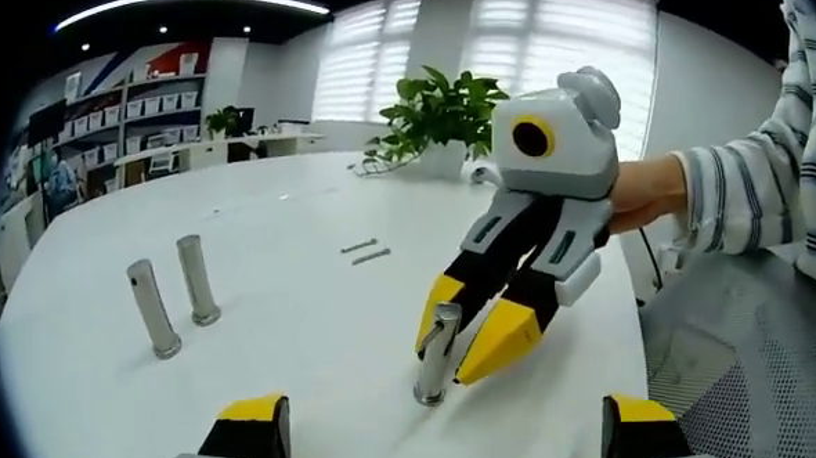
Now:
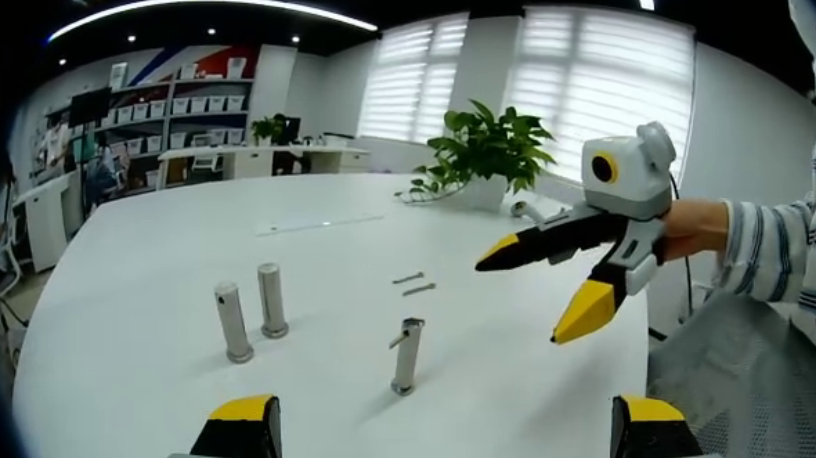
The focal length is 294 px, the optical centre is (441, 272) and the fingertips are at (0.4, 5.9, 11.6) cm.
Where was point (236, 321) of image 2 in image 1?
[154, 306]
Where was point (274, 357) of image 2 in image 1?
[203, 348]
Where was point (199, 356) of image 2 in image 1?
[129, 355]
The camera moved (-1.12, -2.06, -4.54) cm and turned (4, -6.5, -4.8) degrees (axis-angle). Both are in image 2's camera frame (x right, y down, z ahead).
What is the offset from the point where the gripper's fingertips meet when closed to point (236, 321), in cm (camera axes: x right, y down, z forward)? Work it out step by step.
Match in image 1: (154, 306)
Lens distortion: too large to triangulate
Estimated depth ≈ 17.8 cm
Right of the camera ≈ -15.3 cm
Down from the camera ≈ 3.7 cm
Offset = (right, down, depth) − fingertips = (-15.3, 3.7, 17.8) − (0.4, 5.9, 11.6) = (-15.7, -2.2, 6.2) cm
Is that point where the fingertips would close? no
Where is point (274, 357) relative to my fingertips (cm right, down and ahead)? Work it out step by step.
Match in image 1: (203, 348)
Lens distortion: too large to triangulate
Estimated depth ≈ 20.7 cm
Right of the camera ≈ -13.8 cm
Down from the camera ≈ 7.0 cm
Offset = (right, down, depth) − fingertips = (-13.8, 7.0, 20.7) − (0.4, 5.9, 11.6) = (-14.2, 1.1, 9.1) cm
Is that point where the fingertips would close? no
